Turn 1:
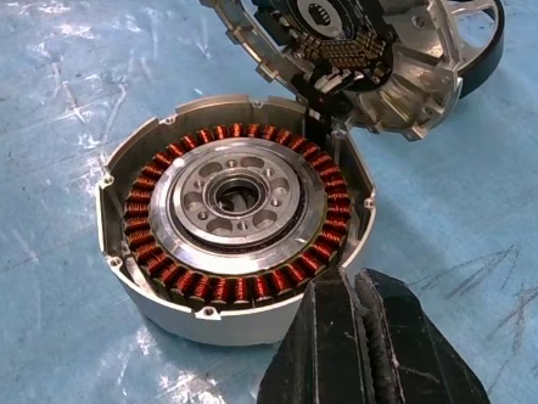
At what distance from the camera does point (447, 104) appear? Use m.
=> 0.13
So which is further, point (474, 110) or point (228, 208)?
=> point (474, 110)
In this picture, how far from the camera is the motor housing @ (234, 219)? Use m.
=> 0.16
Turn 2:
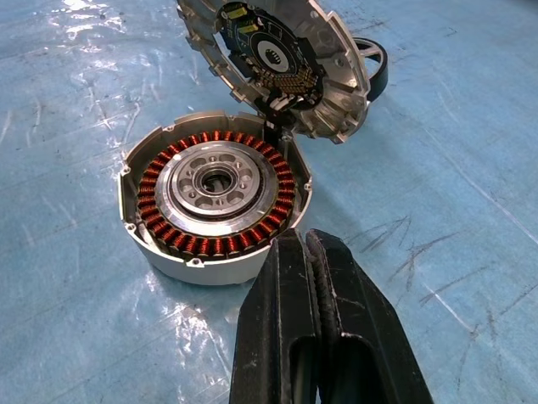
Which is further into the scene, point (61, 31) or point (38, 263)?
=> point (61, 31)
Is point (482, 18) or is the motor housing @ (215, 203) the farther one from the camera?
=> point (482, 18)
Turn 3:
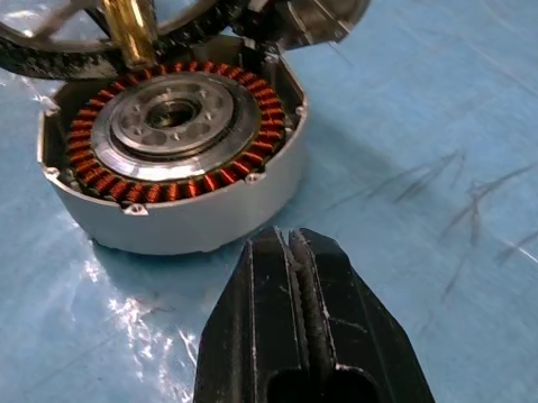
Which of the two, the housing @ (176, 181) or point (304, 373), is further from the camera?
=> housing @ (176, 181)
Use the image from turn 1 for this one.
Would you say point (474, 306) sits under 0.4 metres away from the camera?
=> Yes
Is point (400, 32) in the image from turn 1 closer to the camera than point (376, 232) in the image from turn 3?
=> Yes
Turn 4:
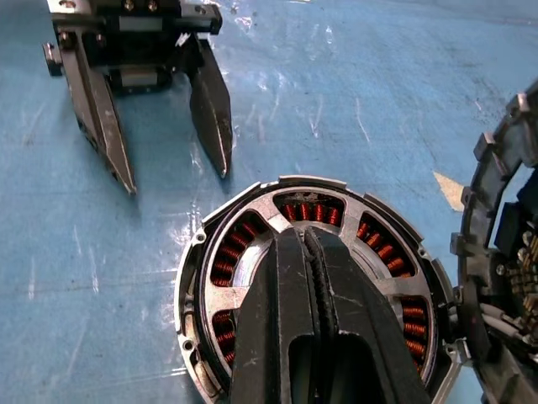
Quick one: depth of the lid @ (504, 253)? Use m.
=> 0.09
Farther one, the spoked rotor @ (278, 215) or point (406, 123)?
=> point (406, 123)
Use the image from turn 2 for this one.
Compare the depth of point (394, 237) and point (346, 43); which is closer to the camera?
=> point (346, 43)
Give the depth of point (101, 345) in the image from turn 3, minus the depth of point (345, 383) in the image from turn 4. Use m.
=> 0.07
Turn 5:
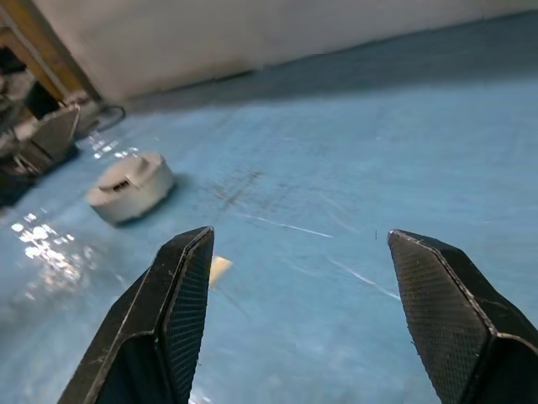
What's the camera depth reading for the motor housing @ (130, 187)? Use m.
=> 0.32
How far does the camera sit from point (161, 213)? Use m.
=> 0.32
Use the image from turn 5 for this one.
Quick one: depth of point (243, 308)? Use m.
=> 0.20
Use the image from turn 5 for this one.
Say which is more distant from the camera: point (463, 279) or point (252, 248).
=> point (252, 248)
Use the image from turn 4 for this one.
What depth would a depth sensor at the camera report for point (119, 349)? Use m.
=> 0.12
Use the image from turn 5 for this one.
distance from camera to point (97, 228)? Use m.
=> 0.35
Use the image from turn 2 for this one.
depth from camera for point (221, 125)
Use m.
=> 0.19
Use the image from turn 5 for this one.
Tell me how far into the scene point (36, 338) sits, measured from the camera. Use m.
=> 0.24
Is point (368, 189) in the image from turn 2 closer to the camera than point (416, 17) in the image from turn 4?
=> Yes
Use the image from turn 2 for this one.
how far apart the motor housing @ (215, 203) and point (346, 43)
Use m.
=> 0.09
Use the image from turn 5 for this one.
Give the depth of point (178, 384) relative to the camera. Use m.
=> 0.07
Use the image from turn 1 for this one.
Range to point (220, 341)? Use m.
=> 0.15
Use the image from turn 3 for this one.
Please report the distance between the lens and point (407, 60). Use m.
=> 0.22
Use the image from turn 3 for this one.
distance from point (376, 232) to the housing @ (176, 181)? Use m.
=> 0.07
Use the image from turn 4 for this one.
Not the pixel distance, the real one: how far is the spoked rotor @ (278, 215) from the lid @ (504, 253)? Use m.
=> 0.07
